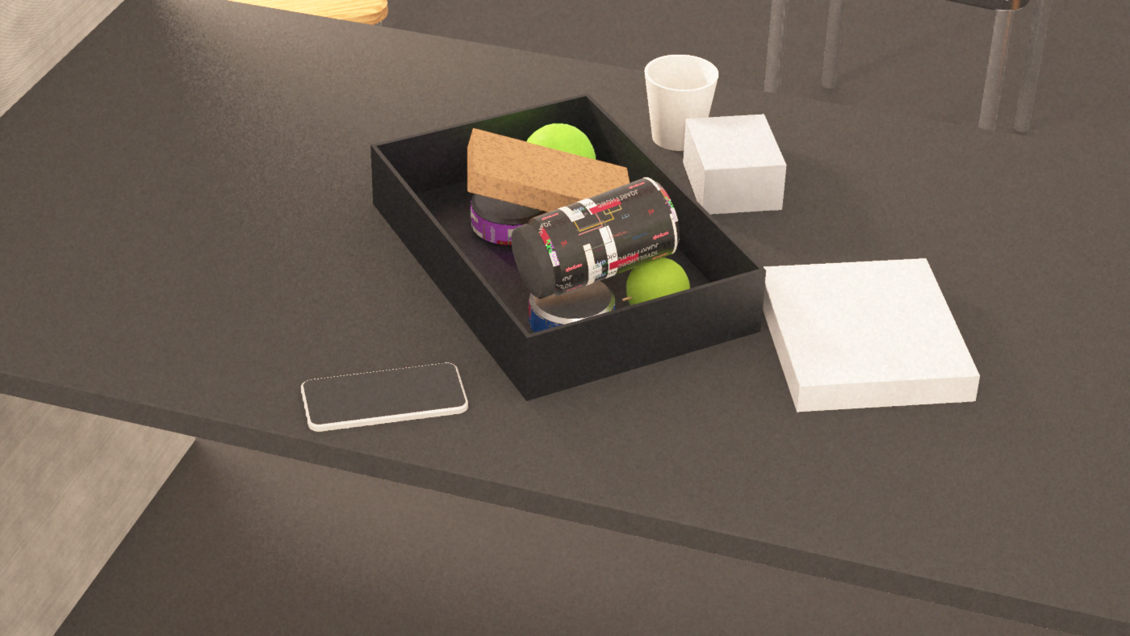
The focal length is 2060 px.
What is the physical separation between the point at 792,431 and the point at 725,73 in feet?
7.150

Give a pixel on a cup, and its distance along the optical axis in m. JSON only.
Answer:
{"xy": [678, 96], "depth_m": 2.281}

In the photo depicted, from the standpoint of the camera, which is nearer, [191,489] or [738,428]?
[738,428]

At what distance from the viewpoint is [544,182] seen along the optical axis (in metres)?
2.078

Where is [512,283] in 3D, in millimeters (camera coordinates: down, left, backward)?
(-35, 53, -2113)

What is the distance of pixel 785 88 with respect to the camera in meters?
3.986

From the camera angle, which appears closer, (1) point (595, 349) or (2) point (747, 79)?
(1) point (595, 349)

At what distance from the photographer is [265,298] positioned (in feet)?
6.852

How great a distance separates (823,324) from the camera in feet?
6.617

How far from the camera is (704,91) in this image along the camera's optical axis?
228.5 centimetres

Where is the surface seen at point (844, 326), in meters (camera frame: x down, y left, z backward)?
(0.008, -0.273, -2.014)

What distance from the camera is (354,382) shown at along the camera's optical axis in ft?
6.452

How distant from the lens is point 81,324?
204.7 centimetres

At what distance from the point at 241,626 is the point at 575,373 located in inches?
39.01

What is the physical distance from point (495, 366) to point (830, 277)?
356 mm

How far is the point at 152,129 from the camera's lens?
2350 millimetres

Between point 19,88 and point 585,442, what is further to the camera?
point 19,88

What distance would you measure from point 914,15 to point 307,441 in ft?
8.604

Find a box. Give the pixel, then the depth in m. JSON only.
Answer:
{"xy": [734, 164], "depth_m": 2.204}
